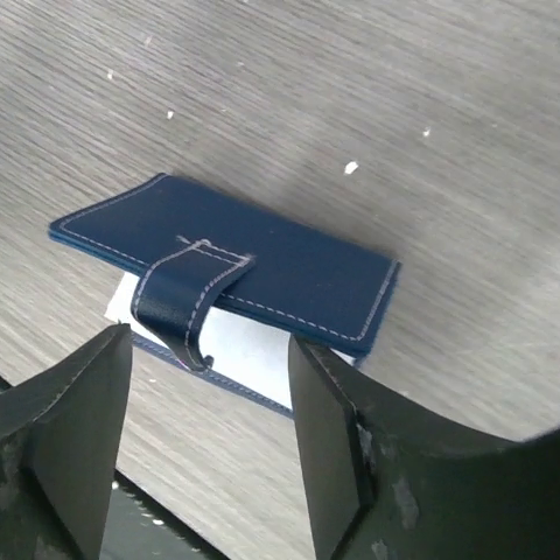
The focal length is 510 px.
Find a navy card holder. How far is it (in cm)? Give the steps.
Location: (214, 257)
Edges: (52, 223), (371, 348)
Size in the image = √((371 − 52)² + (348 − 223)²) = 343 px
True size ≈ 11.0 cm
Distance from the camera = focal length × true size ÷ size in the image = 510 × 11.0 ÷ 343 = 16.4 cm
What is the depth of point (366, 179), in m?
0.194
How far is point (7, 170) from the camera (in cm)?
25.4
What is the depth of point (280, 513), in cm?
23.6
